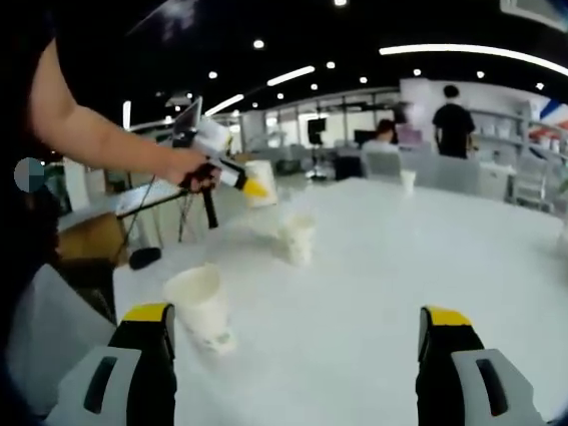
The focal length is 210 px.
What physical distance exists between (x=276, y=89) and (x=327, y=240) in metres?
5.869

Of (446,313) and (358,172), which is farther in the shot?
(358,172)

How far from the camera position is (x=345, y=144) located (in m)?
5.335

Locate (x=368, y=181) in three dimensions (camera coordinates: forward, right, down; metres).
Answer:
(1.062, 0.448, -0.167)

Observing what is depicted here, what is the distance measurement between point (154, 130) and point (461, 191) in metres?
6.637

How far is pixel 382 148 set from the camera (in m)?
1.968

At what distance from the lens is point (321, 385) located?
0.170 metres

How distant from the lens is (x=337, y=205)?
72.7cm

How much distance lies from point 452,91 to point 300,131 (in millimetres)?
4428

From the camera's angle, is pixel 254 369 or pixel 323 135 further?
pixel 323 135

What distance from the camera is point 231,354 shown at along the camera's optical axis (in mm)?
222

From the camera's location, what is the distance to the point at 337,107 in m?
5.151

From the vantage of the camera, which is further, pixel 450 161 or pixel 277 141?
pixel 277 141

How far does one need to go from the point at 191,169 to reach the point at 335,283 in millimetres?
336

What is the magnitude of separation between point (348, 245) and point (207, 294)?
1.086 ft

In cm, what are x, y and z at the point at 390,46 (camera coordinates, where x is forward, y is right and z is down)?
(237.5, 171.6, -279.3)

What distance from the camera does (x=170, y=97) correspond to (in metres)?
4.188

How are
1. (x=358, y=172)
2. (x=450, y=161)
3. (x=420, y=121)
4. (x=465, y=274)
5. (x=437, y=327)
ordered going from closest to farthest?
(x=437, y=327) → (x=465, y=274) → (x=450, y=161) → (x=420, y=121) → (x=358, y=172)

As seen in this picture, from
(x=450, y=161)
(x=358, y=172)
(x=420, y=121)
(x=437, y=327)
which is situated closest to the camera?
(x=437, y=327)

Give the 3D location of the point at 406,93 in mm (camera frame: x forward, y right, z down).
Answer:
(3707, 2762, -2764)

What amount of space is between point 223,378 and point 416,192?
3.100ft

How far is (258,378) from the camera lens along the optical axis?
18.6 cm

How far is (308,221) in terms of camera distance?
0.411 meters
